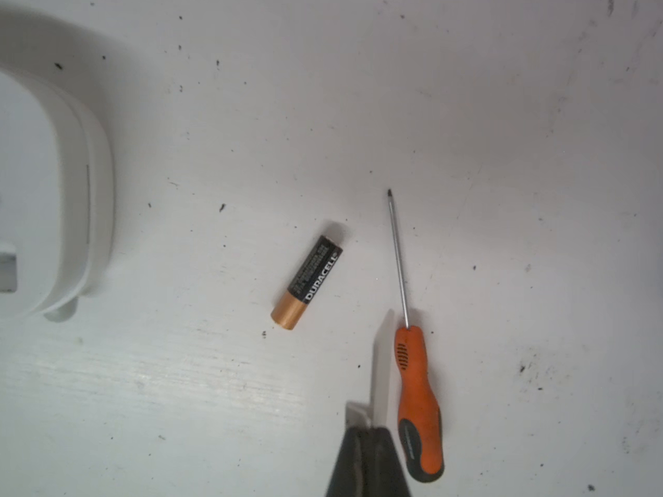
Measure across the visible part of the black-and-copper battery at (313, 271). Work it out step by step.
Real size: about 4.8 cm
Edges: (279, 325), (333, 242)
Size in the image = sqrt((333 - 279)^2 + (325 - 242)^2) = 99 px
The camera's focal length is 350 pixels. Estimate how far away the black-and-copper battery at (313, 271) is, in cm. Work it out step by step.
Depth = focal length * real size / size in the image = 350 * 4.8 / 99 = 17.0 cm
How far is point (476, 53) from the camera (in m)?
0.20
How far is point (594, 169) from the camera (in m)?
0.23
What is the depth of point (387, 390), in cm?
21.5
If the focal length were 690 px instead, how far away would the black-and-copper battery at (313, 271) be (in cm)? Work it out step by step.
Depth = focal length * real size / size in the image = 690 * 4.8 / 99 = 33.5 cm
